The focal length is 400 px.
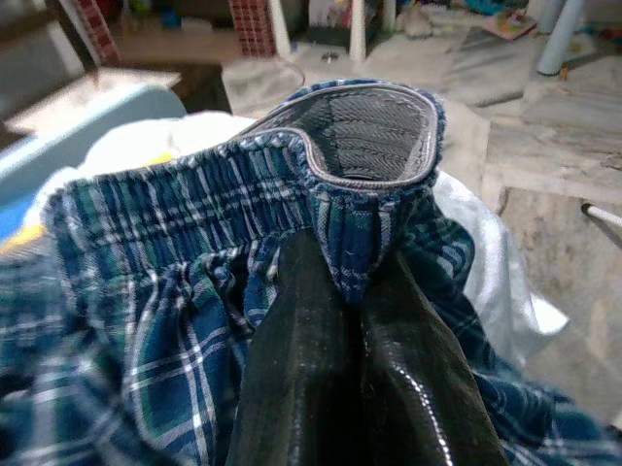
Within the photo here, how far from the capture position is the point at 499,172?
115.8 cm

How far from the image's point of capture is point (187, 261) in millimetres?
110

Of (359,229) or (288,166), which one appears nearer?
(359,229)

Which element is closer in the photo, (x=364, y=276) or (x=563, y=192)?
(x=364, y=276)

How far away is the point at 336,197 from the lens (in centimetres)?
6.2

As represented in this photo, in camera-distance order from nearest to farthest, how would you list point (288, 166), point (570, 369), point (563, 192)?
point (288, 166) → point (570, 369) → point (563, 192)

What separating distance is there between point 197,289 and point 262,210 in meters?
0.027

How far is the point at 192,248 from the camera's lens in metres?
0.109

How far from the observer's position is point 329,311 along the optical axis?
6.3 cm

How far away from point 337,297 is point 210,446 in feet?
0.162

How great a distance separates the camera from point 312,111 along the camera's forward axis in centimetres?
11.2

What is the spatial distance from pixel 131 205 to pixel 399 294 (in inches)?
3.00

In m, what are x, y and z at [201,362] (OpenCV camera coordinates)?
(-0.028, 0.032, 0.097)

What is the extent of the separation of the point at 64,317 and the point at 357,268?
0.090 m

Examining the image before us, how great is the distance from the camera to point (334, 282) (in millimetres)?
68

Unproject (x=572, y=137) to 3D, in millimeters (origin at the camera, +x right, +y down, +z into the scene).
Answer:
(810, -295, 1243)

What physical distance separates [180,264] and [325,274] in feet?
0.187

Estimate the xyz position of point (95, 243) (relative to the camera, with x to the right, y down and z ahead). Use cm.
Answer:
(-5.9, 0.3, 10.7)

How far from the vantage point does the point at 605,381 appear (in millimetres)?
739

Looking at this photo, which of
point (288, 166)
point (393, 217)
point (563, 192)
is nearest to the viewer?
point (393, 217)

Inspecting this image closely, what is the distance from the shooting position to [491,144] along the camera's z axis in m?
1.256

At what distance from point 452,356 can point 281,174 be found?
0.204ft

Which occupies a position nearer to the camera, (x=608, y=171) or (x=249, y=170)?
(x=249, y=170)
